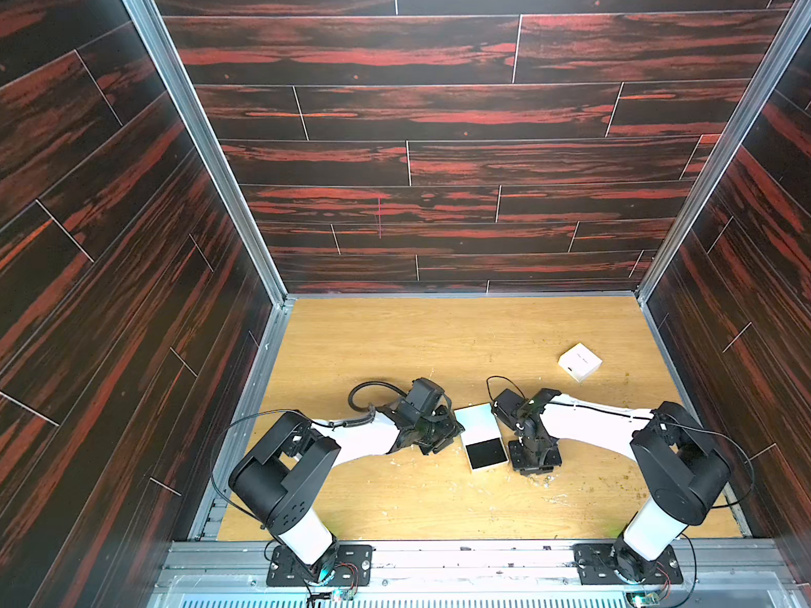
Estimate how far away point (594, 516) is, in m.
0.817
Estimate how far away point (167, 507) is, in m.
0.764
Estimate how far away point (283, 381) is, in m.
1.027
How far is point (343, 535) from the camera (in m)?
0.800
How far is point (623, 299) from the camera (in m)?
1.227
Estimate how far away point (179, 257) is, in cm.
79.7
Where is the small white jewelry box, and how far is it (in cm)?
(581, 362), 102.6 cm
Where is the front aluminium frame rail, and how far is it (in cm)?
(764, 564), 76.8 cm
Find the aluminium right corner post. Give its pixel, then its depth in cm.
(705, 184), 93.1 cm
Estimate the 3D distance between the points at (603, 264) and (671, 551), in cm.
76.7
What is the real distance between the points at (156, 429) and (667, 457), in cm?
87.4
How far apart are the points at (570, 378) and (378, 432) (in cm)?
61.2
